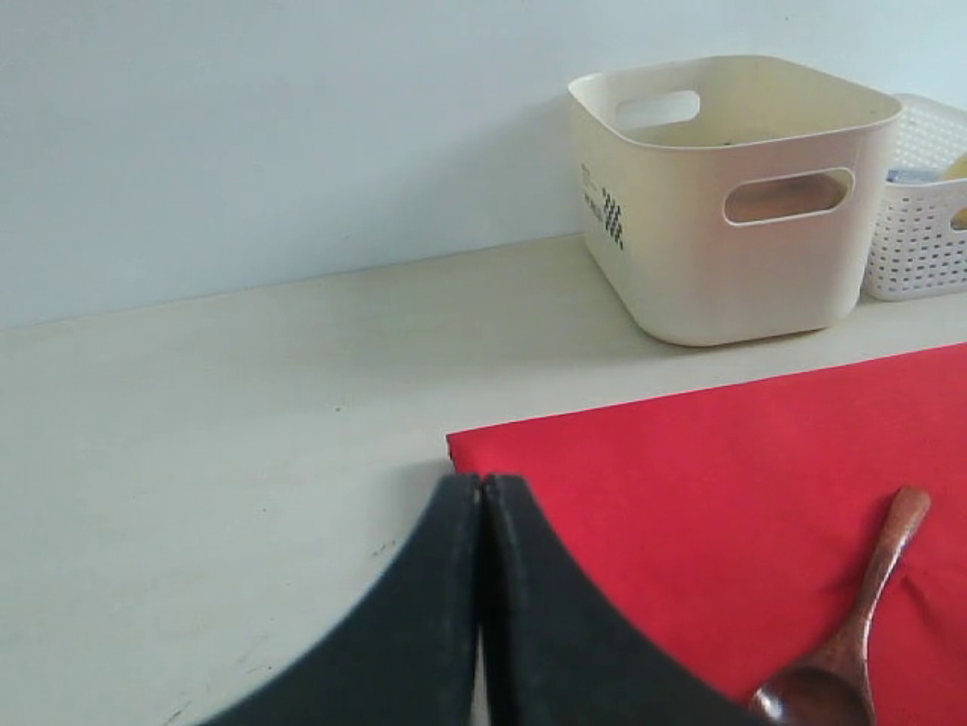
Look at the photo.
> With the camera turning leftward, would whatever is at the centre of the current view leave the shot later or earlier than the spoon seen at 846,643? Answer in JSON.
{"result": "later"}
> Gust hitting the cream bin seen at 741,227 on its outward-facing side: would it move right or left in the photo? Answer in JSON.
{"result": "left"}
